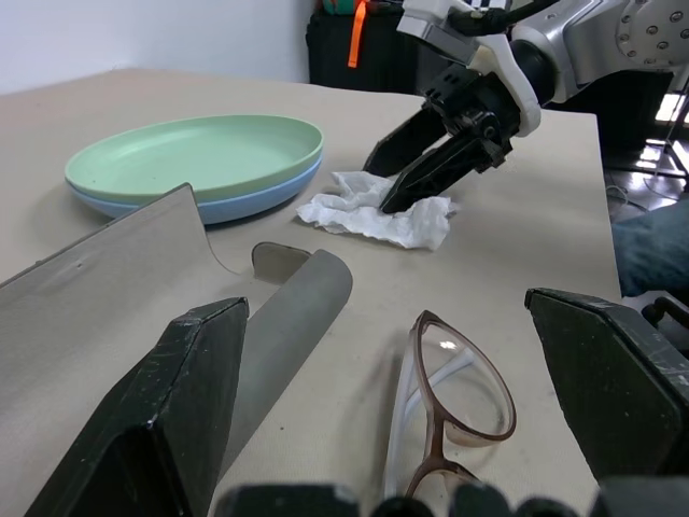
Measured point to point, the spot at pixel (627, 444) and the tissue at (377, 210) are 8.8 in apart.
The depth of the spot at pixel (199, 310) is 3.5 in.
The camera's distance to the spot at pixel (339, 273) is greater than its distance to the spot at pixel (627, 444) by 5.3 in.
